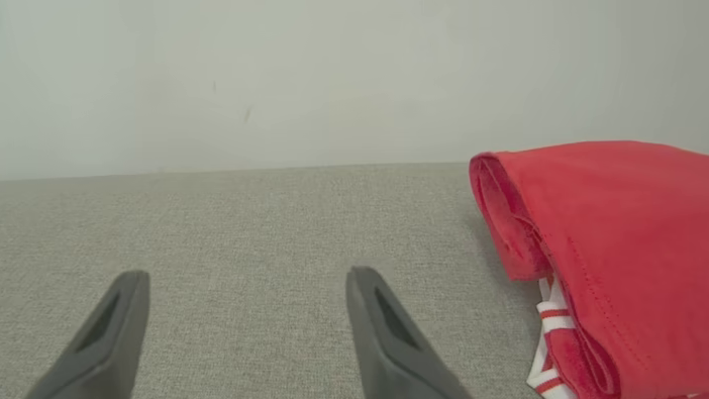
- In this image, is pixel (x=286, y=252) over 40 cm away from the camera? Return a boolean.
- false
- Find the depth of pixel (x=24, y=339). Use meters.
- It's about 0.239 m away.
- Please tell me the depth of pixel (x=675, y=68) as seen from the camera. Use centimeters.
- Maybe 58.6 cm.
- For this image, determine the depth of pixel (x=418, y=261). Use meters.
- Depth: 0.309 m.
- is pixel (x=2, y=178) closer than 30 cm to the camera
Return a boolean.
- false
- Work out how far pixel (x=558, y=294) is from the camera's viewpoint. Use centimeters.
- It's roughly 24.9 cm from the lens.
